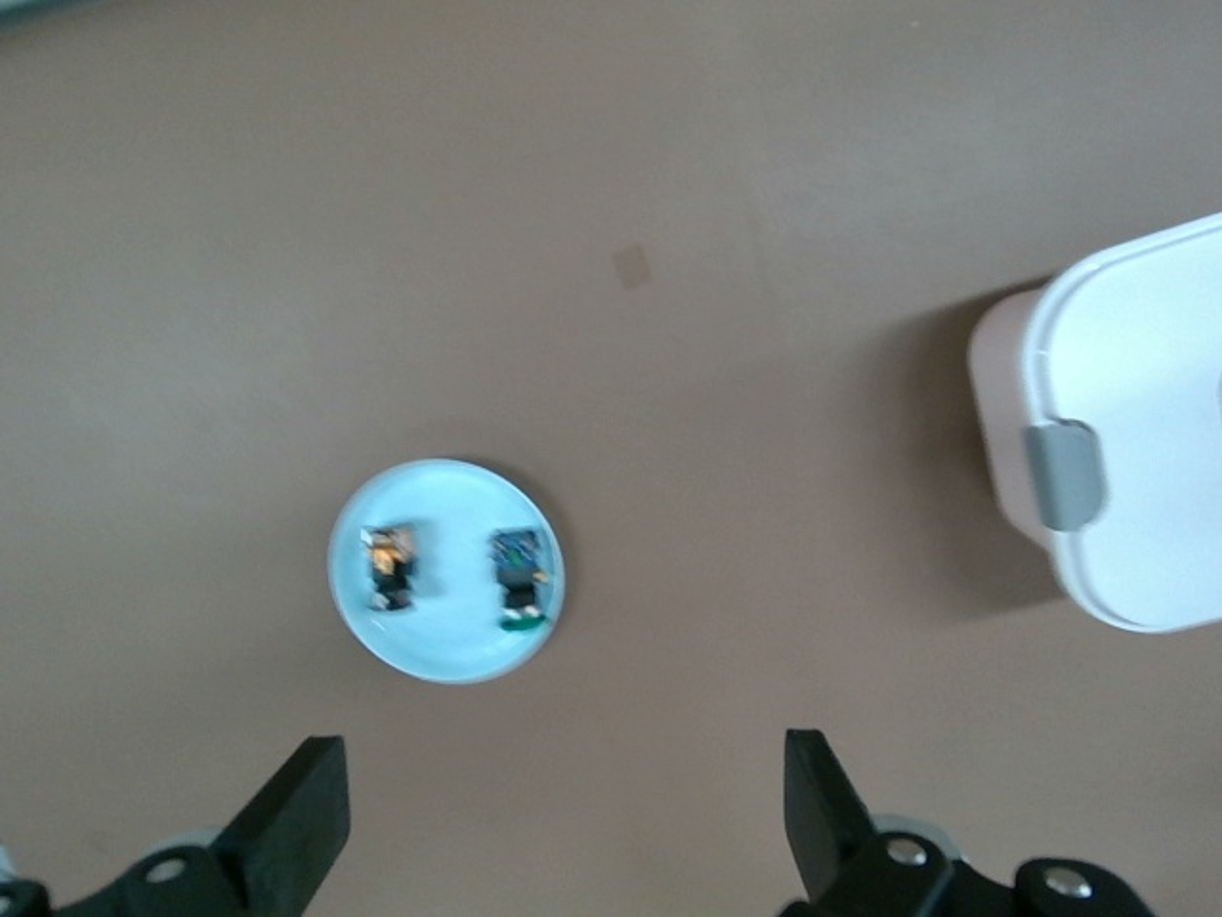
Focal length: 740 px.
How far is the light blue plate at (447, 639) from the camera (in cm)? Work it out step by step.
True span: about 18.4 cm
Opposite edges: (398, 666), (495, 473)
Span in the image = sqrt((495 - 398)^2 + (666 - 473)^2) = 216 px
Depth = focal length * true span / span in the image = 740 * 18.4 / 216 = 63.0 cm
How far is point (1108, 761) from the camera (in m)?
0.628
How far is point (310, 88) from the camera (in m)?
0.543
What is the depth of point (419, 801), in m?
0.648
